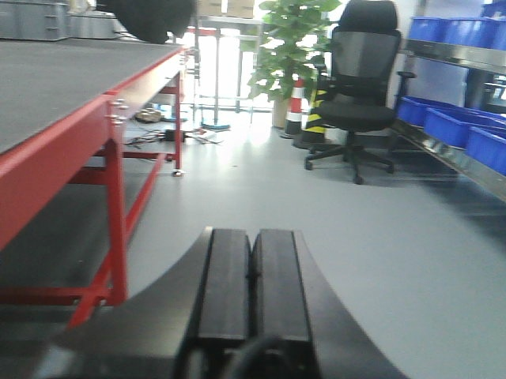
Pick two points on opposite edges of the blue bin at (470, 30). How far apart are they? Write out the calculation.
Physical size ≈ 14.2 cm
Opposite edges: (469, 45), (472, 17)
Size in pixels = sqrt((472 - 469)^2 + (45 - 17)^2) = 28 px
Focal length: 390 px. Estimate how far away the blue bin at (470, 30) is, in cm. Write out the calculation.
Distance from the camera = focal length * physical size / size in pixels = 390 * 14.2 / 28 = 197.8 cm
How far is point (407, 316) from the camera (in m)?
1.412
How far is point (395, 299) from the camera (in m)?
1.494
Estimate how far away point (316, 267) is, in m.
0.105
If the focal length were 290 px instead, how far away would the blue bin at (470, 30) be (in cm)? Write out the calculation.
Distance from the camera = focal length * physical size / size in pixels = 290 * 14.2 / 28 = 147.1 cm
